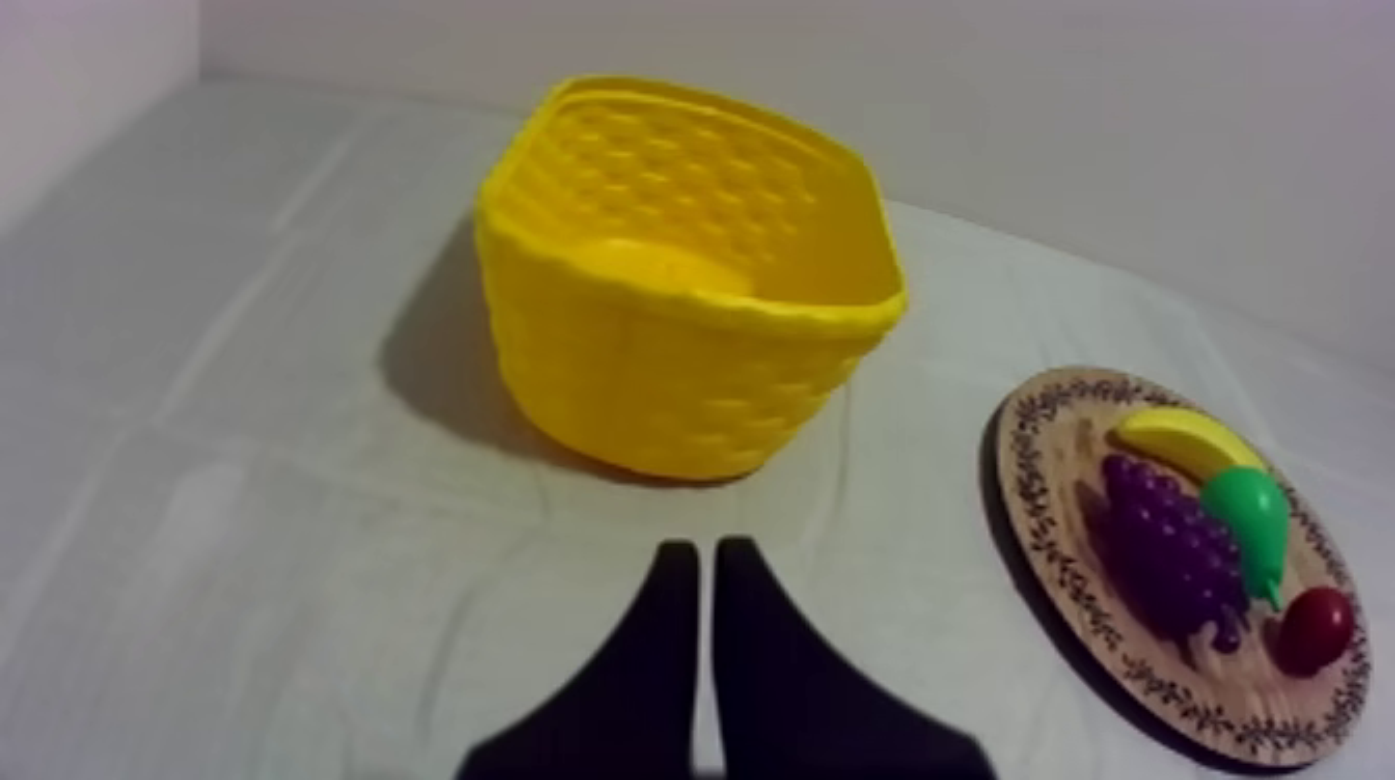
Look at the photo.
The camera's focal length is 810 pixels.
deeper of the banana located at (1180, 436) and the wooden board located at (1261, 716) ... the banana
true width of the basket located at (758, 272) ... 6.8 inches
